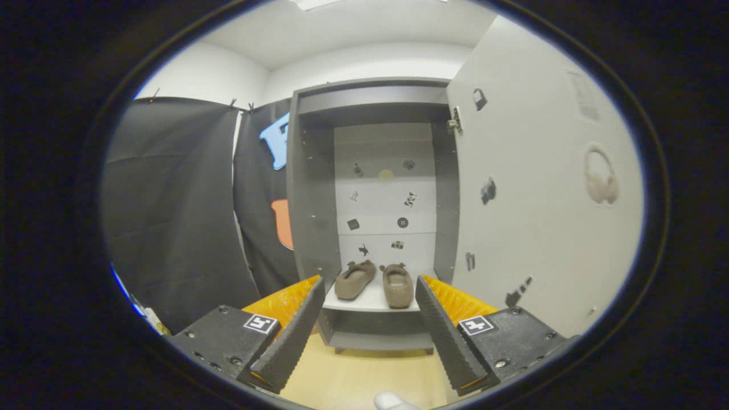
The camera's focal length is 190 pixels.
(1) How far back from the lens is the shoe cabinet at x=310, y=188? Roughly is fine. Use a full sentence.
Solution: The depth of the shoe cabinet at x=310, y=188 is 19 in.
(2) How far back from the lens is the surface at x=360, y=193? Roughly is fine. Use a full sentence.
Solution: The depth of the surface at x=360, y=193 is 26 in.
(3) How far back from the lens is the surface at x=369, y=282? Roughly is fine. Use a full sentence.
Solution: The depth of the surface at x=369, y=282 is 23 in.
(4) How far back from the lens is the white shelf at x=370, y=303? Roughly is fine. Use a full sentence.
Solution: The depth of the white shelf at x=370, y=303 is 18 in.
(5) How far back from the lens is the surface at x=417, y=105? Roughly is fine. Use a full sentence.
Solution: The depth of the surface at x=417, y=105 is 16 in.
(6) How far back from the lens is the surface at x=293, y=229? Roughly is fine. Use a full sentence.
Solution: The depth of the surface at x=293, y=229 is 15 in.
